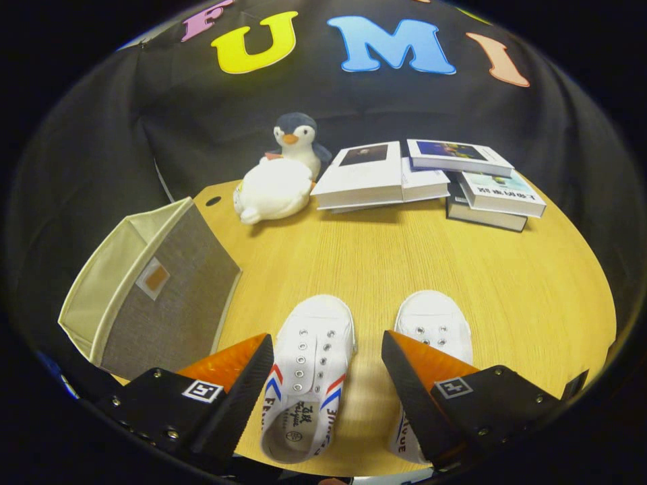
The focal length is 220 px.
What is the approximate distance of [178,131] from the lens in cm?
66.3

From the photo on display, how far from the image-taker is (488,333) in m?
0.196

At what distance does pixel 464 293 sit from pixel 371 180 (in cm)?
25.6

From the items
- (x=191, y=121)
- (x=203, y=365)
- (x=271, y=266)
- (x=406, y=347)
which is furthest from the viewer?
(x=191, y=121)

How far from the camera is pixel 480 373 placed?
63mm

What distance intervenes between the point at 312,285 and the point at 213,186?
2.393ft

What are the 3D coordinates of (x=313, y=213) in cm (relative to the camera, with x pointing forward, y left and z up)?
(46.0, 2.2, 7.1)

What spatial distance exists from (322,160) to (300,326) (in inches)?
17.52

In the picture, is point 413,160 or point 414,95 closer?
point 413,160

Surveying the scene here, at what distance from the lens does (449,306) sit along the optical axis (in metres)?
0.199

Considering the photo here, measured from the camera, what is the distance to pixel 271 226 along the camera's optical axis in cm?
46.1

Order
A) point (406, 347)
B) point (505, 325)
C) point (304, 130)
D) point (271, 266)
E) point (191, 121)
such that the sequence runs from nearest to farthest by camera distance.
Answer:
point (406, 347), point (505, 325), point (271, 266), point (304, 130), point (191, 121)

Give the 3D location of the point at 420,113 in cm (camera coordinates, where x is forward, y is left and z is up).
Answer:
(51.8, -29.3, 45.7)

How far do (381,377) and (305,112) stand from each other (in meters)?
0.778

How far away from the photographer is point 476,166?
0.360 metres

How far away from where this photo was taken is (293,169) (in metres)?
0.434

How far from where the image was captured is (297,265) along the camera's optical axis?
14.24 inches

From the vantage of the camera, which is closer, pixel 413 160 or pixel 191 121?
pixel 413 160

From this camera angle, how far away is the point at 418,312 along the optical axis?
204 millimetres

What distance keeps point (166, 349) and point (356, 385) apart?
8.81 inches

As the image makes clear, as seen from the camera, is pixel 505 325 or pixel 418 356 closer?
pixel 418 356

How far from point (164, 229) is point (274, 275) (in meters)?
0.198

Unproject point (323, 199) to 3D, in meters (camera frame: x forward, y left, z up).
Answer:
(0.394, 0.000, 0.090)
